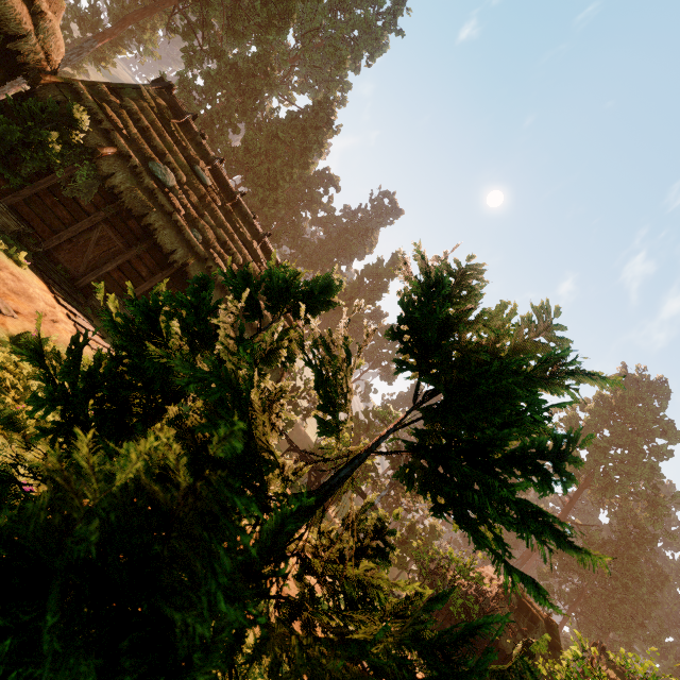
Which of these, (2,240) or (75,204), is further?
(75,204)

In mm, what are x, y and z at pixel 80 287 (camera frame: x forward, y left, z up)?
(11352, 8673, 1756)

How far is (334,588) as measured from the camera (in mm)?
1060

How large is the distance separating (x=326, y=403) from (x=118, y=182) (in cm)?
1337

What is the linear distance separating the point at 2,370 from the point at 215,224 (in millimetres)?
10899

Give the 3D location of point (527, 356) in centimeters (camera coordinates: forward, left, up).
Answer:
(95, -52, -5)

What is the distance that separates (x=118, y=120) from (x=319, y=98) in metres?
50.6

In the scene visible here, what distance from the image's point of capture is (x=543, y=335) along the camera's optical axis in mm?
1012

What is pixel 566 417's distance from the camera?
57906mm

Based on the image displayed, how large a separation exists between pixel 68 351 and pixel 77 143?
37.8ft

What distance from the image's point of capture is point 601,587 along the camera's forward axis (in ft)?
146

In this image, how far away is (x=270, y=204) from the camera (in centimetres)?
4069

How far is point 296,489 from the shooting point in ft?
69.2

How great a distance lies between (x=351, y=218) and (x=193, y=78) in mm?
29908

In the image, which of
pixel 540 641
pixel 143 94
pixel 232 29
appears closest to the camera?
pixel 540 641

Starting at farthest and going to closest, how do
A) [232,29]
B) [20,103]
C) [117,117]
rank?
[232,29] → [117,117] → [20,103]

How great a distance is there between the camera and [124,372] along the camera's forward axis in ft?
8.26

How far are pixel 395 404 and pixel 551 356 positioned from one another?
2556 inches

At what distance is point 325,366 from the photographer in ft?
4.30

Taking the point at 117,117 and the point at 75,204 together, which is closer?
the point at 75,204

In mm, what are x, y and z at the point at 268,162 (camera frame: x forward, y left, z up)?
(40125, 8464, 21003)

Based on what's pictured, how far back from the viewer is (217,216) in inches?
587

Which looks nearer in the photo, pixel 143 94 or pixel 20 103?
pixel 20 103
